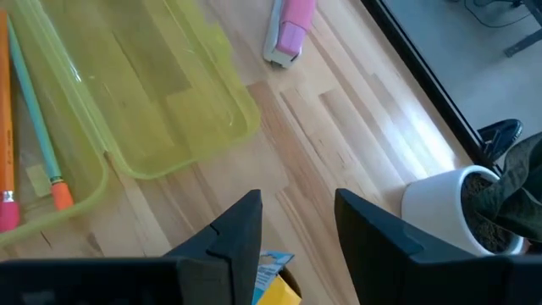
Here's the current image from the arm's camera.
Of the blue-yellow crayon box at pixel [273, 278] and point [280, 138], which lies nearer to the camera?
blue-yellow crayon box at pixel [273, 278]
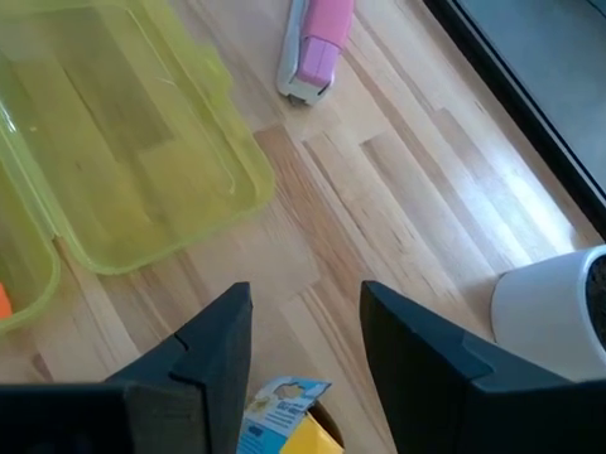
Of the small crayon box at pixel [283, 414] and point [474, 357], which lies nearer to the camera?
point [474, 357]
